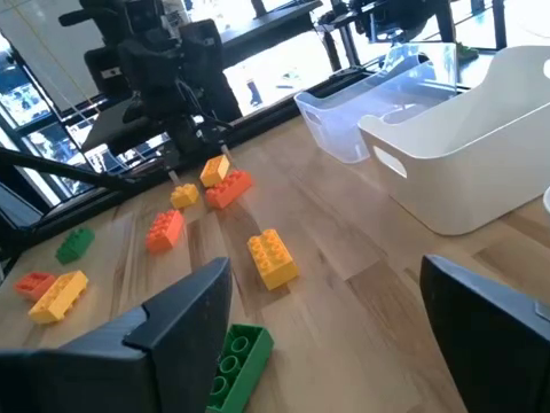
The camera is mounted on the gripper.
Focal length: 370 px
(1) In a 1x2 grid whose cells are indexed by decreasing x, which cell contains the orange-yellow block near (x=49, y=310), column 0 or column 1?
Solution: Column 1.
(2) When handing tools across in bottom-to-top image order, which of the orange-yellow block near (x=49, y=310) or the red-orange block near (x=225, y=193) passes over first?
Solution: The orange-yellow block.
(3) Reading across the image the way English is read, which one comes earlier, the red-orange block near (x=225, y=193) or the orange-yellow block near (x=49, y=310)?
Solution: The orange-yellow block.
